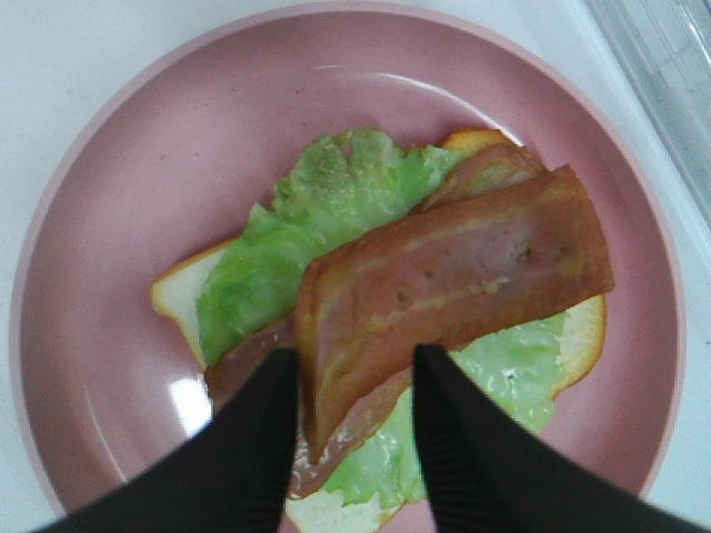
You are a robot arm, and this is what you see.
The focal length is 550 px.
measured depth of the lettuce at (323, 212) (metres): 0.168
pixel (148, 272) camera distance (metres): 0.183
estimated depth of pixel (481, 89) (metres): 0.186
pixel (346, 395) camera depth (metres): 0.146
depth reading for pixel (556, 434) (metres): 0.199
